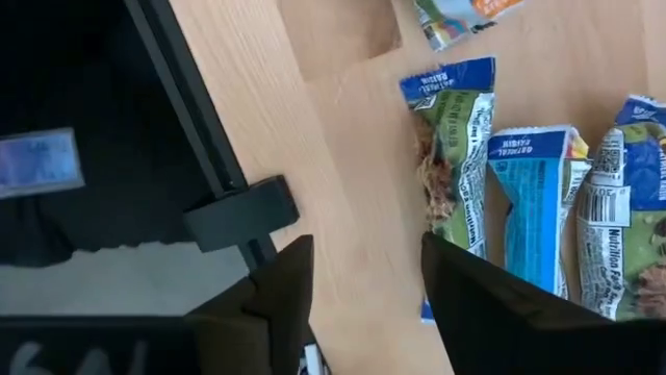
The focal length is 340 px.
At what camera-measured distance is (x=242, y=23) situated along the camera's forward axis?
146 mm

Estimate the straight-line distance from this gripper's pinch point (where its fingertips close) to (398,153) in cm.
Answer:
6.5

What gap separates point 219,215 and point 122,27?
0.315 feet

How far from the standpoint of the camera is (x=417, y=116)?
0.501 feet

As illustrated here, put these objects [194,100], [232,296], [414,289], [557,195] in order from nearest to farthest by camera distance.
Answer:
[232,296] → [557,195] → [194,100] → [414,289]

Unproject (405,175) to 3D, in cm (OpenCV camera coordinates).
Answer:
(3.4, -0.7, 16.4)

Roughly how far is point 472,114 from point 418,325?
0.406ft

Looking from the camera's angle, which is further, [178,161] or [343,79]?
[178,161]

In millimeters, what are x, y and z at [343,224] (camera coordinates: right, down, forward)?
(5, 18, 174)

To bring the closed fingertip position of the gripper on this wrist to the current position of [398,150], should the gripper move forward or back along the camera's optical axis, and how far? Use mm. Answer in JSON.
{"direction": "forward", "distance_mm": 51}

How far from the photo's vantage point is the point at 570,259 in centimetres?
16.6

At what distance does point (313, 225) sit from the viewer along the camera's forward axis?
176mm

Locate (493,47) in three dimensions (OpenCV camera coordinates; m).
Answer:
(0.068, -0.061, 0.142)

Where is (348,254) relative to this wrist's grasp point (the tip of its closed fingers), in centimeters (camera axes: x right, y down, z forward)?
(-0.3, 1.6, 7.1)

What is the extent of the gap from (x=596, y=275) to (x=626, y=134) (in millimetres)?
62

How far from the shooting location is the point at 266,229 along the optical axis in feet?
0.571

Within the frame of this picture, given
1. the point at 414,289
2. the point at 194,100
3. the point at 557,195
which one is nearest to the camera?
the point at 557,195

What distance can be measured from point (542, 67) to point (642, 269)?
0.305ft

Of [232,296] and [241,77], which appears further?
[241,77]

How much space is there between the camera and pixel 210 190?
17.4 centimetres

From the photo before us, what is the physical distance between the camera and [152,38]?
5.86 inches

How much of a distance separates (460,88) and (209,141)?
0.385ft

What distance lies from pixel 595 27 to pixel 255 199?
0.547ft

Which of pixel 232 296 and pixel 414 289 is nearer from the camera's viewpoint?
pixel 232 296

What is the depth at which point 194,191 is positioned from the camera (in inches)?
6.97

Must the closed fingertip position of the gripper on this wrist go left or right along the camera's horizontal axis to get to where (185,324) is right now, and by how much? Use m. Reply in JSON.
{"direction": "left", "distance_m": 0.026}

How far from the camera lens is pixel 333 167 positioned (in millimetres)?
165
